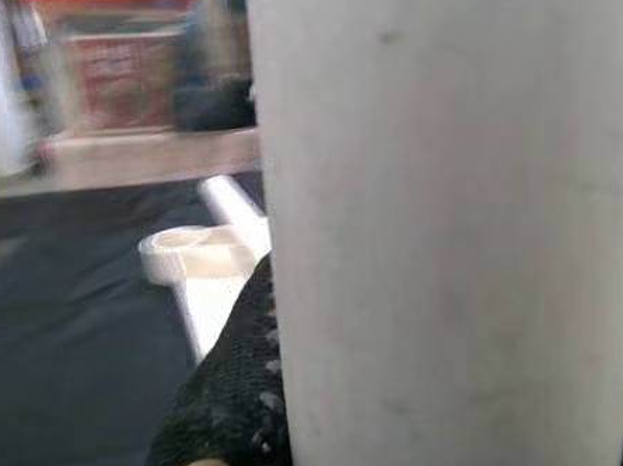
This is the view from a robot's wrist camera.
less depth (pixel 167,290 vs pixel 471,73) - Pixel 471,73
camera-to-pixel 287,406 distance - 6 centimeters
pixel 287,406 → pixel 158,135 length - 108 centimeters
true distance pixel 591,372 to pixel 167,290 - 47 centimeters
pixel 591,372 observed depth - 6 centimeters
